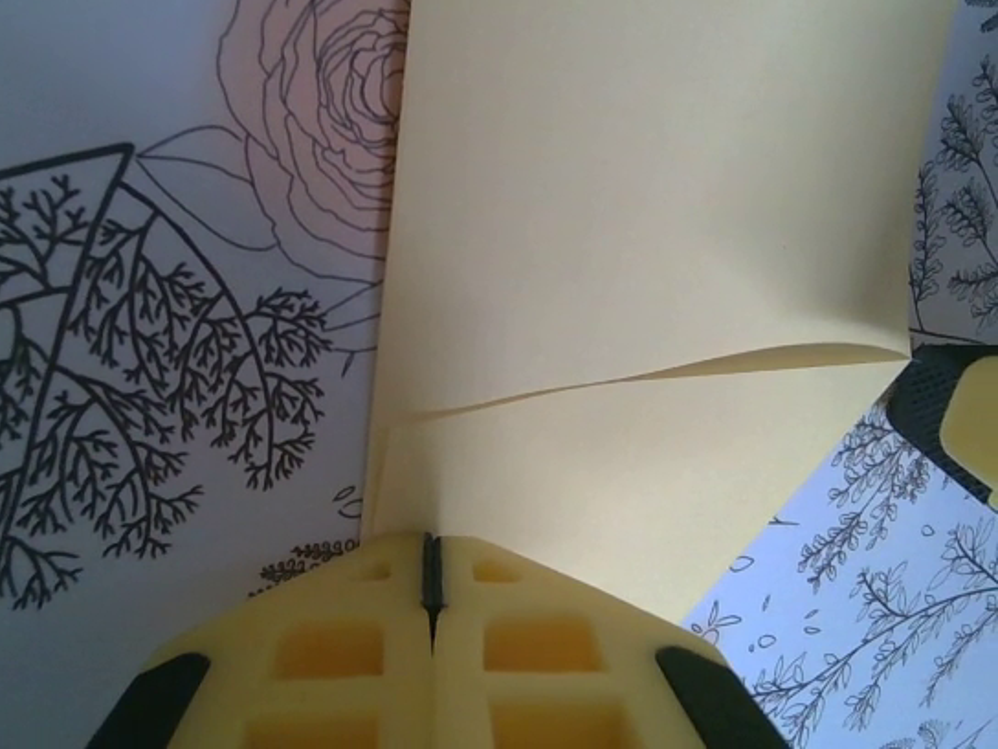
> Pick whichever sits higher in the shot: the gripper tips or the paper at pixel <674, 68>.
the paper at pixel <674, 68>
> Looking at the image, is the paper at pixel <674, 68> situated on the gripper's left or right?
right
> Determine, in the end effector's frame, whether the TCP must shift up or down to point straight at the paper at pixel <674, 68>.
up
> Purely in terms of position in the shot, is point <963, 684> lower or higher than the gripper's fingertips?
lower
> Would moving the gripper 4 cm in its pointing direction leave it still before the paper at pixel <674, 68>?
no
